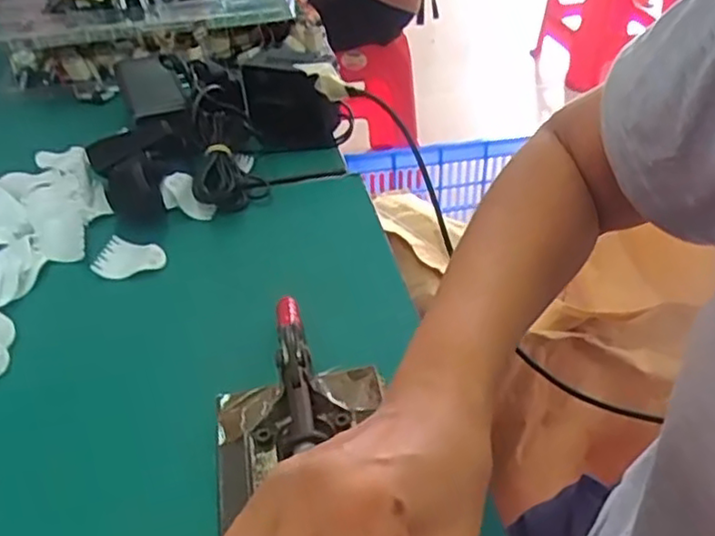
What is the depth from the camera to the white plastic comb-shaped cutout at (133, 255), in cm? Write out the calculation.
Edges: (99, 253), (163, 267)
Actual size across the line of sight ≈ 4.9 cm
Size in pixels = √((163 - 99)² + (267 - 253)²) = 66 px
Focal length ≈ 690 px
Depth = focal length × actual size / size in pixels = 690 × 4.9 / 66 = 51.2 cm
